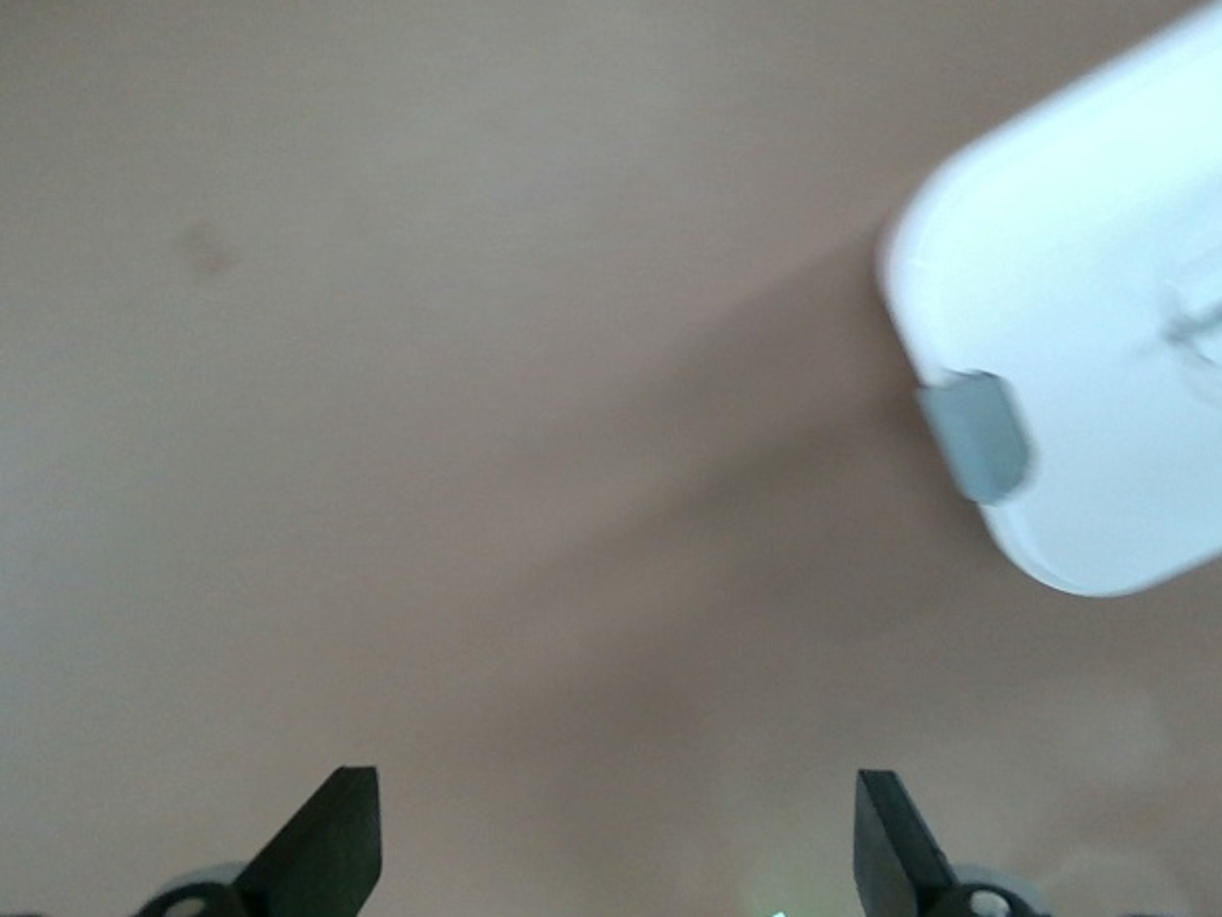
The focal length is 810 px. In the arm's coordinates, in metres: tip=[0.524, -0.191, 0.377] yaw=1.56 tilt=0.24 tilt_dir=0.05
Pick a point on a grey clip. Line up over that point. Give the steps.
Grey clip: at (977, 439)
Where the gripper would land: (645, 391)
Gap right in the picture ≈ 0.162 m
Gap up in the picture ≈ 0.005 m, after correcting for the viewing angle (in raw pixels, the point is below the landing spot)
Picture right, in the arm's axes = (cos(yaw), sin(yaw)) = (cos(1.56), sin(1.56)) = (0.011, 1.000)
Picture up, in the arm's axes = (-sin(yaw), cos(yaw)) = (-1.000, 0.011)
Move = gap right × picture right + gap up × picture up = 0.162 × (0.011, 1.000) + 0.005 × (-1.000, 0.011) = (-0.003, 0.162) m
Target = tip + move = (0.524, -0.191) + (-0.003, 0.162) = (0.521, -0.029) m
Length of the move = √((-0.003)² + 0.162²) = 0.162 m
Lined up to begin with (within 0.02 m)? 0.162 ≥ 0.02, so no
